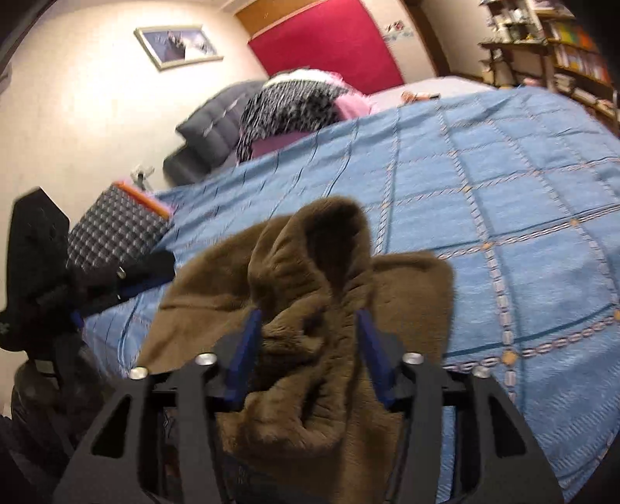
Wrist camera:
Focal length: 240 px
How far away from the viewer does the point at [491, 289] sit? Use mm. Digits only. 168
Is the point at [290, 141] nearer than 500mm to the camera or not? no
Out of the point at [419, 271] and the point at [316, 109], which one is the farther away? point at [316, 109]
Tell me how far into the scene the point at [305, 105] sits, measured from the camera. Use mm. Digits only. 1010
At what distance from the camera does the point at [248, 173] appear? Use mm. Digits only. 800
Please report the distance between the lens and the point at [326, 194]. Use mm. Digits only. 464
